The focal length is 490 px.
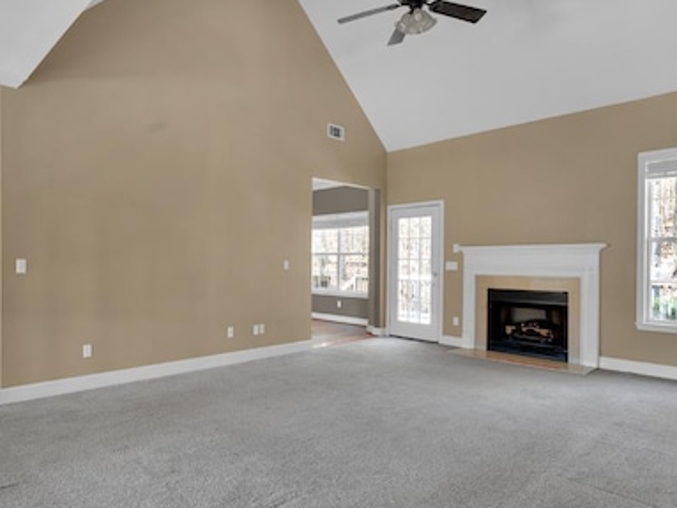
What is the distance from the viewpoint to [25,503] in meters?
2.21

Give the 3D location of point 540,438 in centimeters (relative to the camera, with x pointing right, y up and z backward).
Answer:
(133, -126, -366)

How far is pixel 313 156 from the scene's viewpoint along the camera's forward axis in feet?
22.0

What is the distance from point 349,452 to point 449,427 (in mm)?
931

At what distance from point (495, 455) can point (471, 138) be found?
4893 mm

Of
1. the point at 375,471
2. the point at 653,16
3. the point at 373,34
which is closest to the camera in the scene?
the point at 375,471

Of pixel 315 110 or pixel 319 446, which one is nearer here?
pixel 319 446

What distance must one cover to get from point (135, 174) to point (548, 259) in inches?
193

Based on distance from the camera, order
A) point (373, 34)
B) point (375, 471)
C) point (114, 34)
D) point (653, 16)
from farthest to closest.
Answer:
1. point (373, 34)
2. point (653, 16)
3. point (114, 34)
4. point (375, 471)

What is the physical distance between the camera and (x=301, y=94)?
21.4ft

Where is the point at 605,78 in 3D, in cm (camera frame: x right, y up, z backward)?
(275, 186, -588)

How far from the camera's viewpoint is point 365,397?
4435 mm

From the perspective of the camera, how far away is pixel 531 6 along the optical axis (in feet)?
17.8

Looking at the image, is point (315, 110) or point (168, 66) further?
point (315, 110)

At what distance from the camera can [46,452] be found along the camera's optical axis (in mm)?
2816

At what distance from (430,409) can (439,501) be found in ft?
5.18

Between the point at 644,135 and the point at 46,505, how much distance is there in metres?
6.40

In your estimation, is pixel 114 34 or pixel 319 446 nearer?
pixel 319 446

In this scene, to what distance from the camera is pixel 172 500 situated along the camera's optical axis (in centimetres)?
238

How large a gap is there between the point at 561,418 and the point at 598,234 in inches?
109

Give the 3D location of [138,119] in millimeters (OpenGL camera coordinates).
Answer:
(-1983, 1331, -4612)

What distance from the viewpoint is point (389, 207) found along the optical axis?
316 inches

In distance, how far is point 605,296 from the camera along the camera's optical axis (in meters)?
6.12
